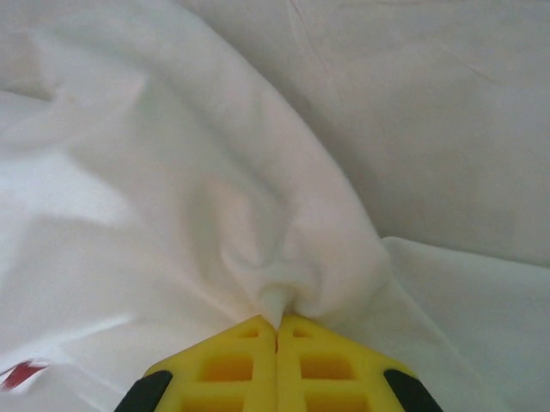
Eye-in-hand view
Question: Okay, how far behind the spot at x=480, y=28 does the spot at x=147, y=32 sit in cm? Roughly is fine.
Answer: 3 cm

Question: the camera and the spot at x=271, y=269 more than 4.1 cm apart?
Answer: yes

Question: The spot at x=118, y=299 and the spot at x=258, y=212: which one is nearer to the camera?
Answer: the spot at x=258, y=212

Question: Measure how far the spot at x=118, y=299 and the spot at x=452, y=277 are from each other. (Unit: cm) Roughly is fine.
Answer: 11 cm

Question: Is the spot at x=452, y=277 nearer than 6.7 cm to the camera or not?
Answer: no

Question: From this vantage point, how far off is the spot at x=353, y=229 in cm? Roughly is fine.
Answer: 9 cm

